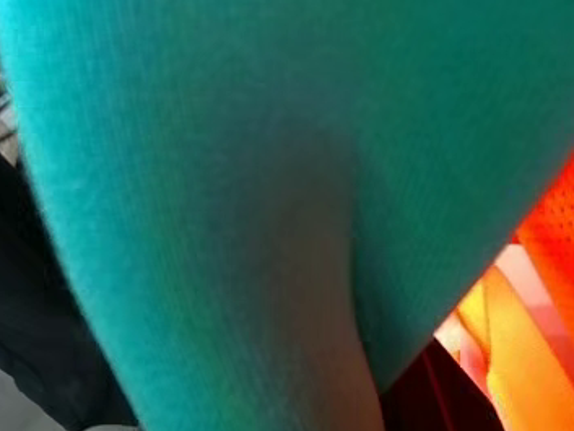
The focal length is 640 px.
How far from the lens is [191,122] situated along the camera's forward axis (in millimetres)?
51

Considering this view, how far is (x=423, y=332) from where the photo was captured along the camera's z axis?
0.213ft

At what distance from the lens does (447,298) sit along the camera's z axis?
0.07 metres

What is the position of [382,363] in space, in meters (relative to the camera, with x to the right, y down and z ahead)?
(0.009, 0.015, 0.064)

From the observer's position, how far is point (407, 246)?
6.1 centimetres

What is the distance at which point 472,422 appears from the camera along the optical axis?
66mm

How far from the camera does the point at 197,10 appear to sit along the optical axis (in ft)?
0.17

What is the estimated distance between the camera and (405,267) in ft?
0.20

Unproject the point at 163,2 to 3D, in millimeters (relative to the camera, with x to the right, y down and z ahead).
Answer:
(-10, -17, 50)

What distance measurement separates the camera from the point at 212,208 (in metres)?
0.05

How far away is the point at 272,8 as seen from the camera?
0.05 meters

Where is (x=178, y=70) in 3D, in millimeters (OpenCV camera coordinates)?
(-9, -12, 51)
